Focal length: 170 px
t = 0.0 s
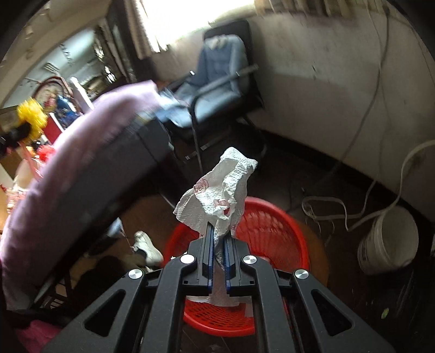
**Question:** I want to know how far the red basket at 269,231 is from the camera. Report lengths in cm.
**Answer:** 25.4 centimetres

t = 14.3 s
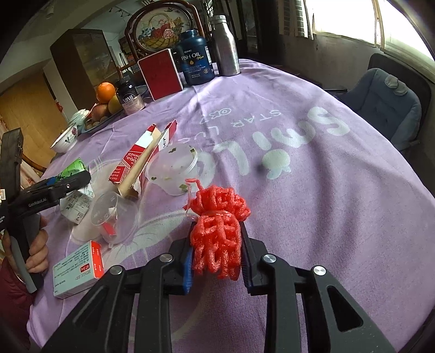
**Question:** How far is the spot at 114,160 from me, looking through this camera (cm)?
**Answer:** 24.9 centimetres

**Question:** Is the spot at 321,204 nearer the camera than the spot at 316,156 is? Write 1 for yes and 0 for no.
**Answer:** 1

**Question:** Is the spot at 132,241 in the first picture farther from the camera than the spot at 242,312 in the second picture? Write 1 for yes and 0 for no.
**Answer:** 1

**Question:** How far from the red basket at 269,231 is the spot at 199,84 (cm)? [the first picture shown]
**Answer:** 100.9 centimetres

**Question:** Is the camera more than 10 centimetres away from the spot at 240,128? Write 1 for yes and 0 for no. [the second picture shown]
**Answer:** 1

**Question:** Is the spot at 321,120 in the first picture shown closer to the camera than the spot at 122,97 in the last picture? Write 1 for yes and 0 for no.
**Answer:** 0

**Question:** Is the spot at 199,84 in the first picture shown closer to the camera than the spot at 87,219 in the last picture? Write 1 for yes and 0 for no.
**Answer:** 0

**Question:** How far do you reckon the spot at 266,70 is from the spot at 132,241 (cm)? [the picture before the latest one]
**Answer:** 130.6 centimetres

